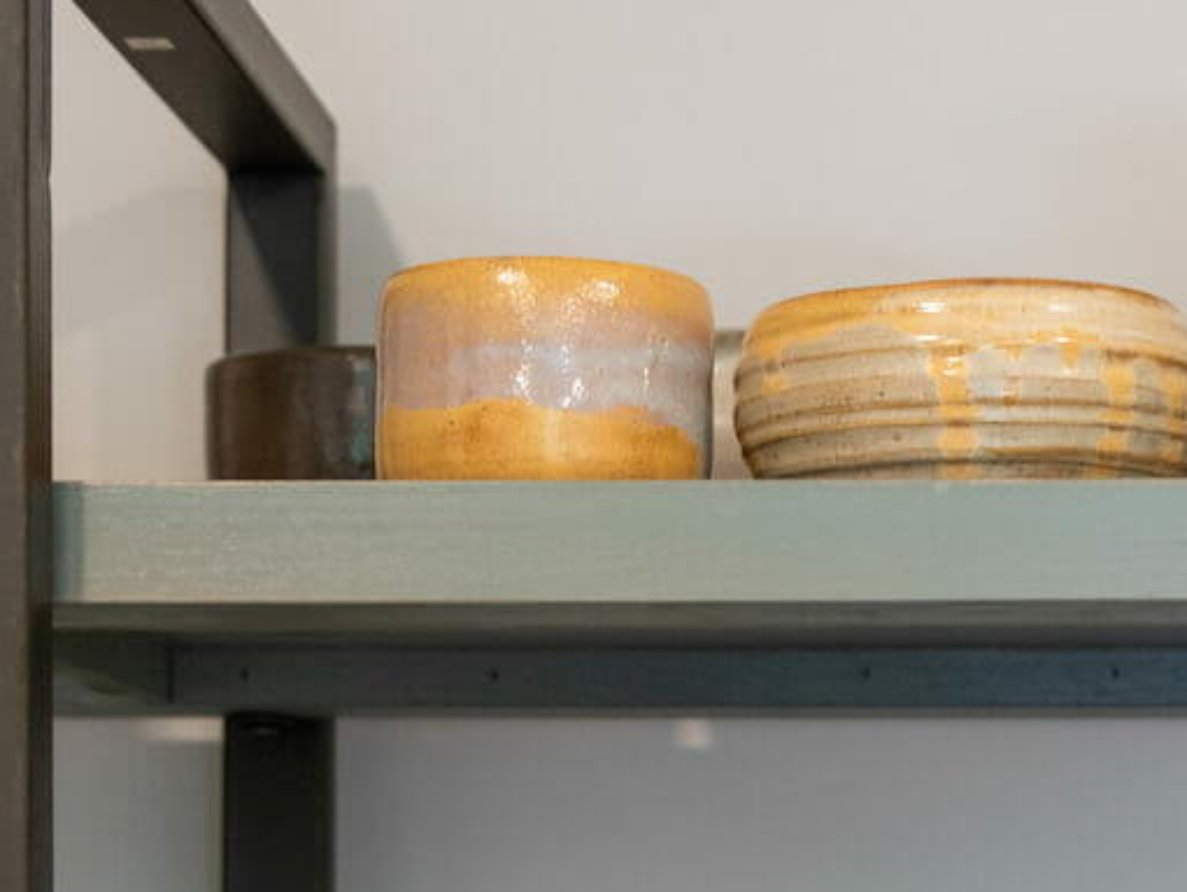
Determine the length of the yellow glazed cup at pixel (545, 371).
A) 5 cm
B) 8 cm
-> B) 8 cm
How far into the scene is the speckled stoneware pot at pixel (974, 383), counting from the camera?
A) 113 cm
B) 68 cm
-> A) 113 cm
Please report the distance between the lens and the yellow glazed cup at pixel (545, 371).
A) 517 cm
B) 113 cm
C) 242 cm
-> B) 113 cm
